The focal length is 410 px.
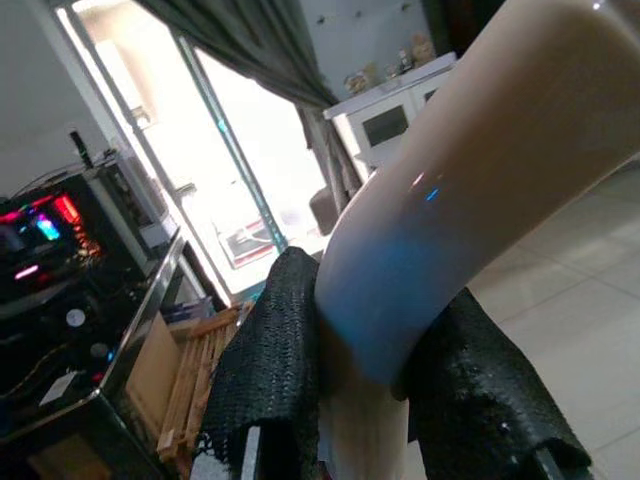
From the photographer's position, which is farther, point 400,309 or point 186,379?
point 186,379

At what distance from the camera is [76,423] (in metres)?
0.834

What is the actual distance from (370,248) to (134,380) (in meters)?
1.119

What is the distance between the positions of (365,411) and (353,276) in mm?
30

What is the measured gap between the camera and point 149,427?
3.203ft

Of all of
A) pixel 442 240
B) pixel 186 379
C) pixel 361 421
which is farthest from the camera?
pixel 186 379

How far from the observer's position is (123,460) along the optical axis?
88.0 centimetres

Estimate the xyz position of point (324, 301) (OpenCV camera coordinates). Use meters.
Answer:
(0.001, 0.011, 0.070)

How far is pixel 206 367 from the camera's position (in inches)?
46.43

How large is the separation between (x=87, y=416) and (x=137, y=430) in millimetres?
121

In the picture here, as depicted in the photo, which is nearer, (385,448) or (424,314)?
(424,314)

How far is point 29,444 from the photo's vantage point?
822 millimetres

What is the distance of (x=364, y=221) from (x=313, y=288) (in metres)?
0.016

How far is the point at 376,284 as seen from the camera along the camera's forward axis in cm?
6.4

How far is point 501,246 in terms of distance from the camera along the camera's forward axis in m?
0.060

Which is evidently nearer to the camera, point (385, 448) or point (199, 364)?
point (385, 448)

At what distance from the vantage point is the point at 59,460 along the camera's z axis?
3.120ft

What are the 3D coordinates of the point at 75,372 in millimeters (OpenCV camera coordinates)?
(-558, 312, 920)

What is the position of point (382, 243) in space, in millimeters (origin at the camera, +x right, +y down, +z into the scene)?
(9, 1, 62)

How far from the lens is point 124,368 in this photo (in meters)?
0.967

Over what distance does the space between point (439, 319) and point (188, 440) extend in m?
1.043

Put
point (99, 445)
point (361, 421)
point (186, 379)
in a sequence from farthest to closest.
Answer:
point (186, 379) → point (99, 445) → point (361, 421)

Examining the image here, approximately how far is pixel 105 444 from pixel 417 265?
3.371 feet
